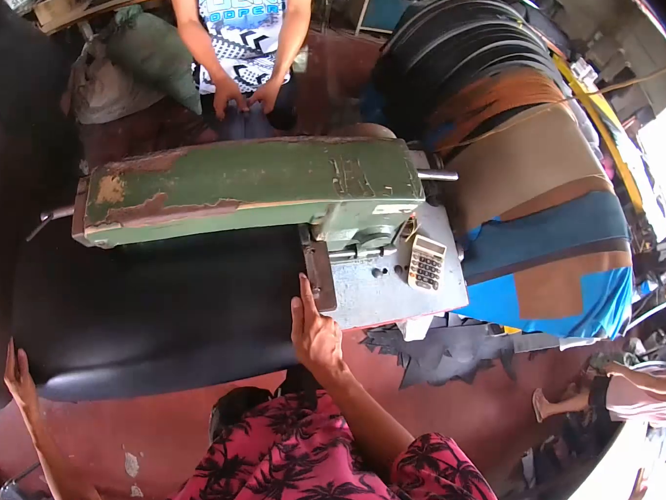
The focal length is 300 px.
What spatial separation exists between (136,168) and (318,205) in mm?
298

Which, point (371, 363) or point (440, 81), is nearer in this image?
point (440, 81)

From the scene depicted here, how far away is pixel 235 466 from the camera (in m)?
0.30

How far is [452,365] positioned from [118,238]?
1.59 metres

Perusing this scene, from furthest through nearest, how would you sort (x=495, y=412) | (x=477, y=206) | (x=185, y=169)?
(x=495, y=412)
(x=477, y=206)
(x=185, y=169)

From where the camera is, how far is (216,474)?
27.7 centimetres

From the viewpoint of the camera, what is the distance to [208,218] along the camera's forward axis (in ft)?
1.32

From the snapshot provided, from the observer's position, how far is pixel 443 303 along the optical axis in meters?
0.76

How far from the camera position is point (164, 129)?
145.5 cm

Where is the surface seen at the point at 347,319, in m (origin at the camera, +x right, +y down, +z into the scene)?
(0.036, 0.165, 0.709)

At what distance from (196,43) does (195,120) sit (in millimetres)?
1145

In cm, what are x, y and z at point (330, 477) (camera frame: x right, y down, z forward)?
(0.9, 22.3, 23.6)

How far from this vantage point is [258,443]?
36.7 centimetres

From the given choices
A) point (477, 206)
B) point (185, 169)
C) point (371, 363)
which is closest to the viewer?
point (185, 169)

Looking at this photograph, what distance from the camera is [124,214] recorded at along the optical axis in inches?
14.29

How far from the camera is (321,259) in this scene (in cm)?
54.2

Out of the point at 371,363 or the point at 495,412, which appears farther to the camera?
the point at 495,412

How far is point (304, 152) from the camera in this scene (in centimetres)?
46.6

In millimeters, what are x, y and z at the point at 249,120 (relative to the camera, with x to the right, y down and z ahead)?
(-192, -324, 673)

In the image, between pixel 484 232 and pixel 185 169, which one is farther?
pixel 484 232

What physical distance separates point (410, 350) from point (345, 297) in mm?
845

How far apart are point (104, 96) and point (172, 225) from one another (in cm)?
146.4

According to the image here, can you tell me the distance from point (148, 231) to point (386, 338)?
1.23 m
